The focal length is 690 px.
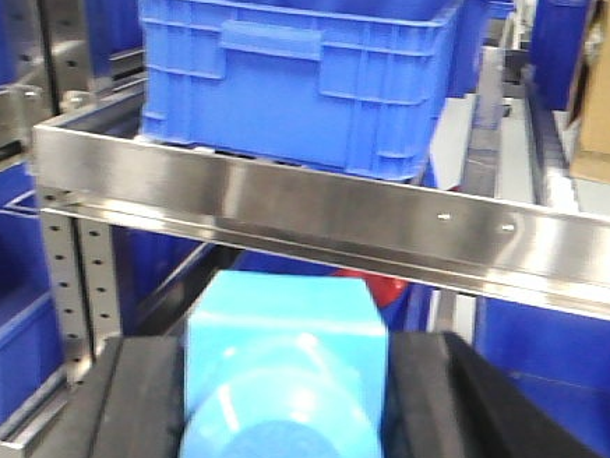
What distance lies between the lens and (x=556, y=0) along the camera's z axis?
1047mm

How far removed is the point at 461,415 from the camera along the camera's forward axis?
0.311ft

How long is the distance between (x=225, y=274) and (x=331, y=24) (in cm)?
58.3

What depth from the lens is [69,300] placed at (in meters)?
0.971

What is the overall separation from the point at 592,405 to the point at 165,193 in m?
0.963

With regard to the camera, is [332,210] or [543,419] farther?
[332,210]

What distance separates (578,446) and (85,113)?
78.9 centimetres

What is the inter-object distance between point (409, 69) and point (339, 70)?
0.069 m

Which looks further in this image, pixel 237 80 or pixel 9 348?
pixel 9 348

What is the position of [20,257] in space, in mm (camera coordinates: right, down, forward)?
(-663, 67, 1599)

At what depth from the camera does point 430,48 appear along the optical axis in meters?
0.656

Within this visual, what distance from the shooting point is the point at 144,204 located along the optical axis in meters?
0.752

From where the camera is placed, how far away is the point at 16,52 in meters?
0.841

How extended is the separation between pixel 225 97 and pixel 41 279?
3.203ft

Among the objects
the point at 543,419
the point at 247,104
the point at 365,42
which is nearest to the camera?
the point at 543,419

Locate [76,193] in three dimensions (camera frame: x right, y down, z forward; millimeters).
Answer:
(-254, -40, 759)

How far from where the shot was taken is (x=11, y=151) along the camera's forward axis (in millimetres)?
946

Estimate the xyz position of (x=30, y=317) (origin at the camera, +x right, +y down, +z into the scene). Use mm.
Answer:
(-477, 154, 1196)

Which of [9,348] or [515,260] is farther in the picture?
[9,348]

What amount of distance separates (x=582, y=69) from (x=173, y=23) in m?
0.473

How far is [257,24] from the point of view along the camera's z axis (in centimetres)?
68.2

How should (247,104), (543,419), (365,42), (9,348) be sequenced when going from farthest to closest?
1. (9,348)
2. (247,104)
3. (365,42)
4. (543,419)

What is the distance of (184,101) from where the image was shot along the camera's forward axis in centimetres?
74.7
